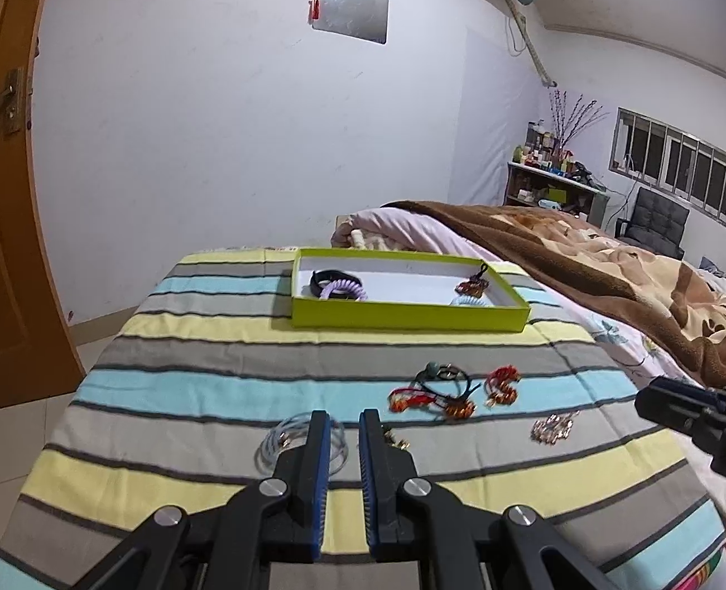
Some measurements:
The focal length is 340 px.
Along the camera's viewing axis, the cloth-covered table at column 214, row 388 is 253 mm out.
The depth of the spot at pixel column 421, row 161 is 1763 mm.
The spot at pixel column 182, row 230 lies at roughly 1165 mm from the camera.
The distance from the spot at pixel column 94, row 274 to the cloth-covered table at column 214, row 388 is 1154 mm.
Of the pair the spot at pixel column 394, row 125 and the spot at pixel column 94, row 274, the one farther out is the spot at pixel column 394, row 125.
Between the spot at pixel column 400, row 546 and the spot at pixel column 431, row 297, the one lying at greater depth is the spot at pixel column 431, row 297.
